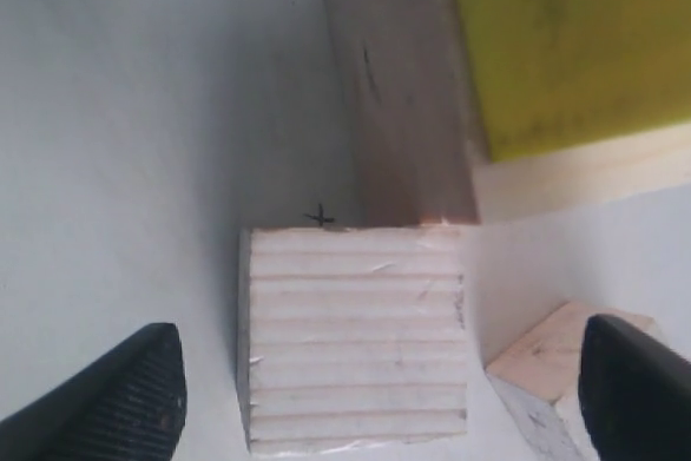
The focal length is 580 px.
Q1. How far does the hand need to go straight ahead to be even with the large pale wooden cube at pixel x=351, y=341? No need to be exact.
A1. about 1 centimetre

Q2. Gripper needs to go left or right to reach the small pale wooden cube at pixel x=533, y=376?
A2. right

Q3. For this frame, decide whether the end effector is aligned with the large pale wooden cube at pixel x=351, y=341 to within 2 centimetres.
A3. yes

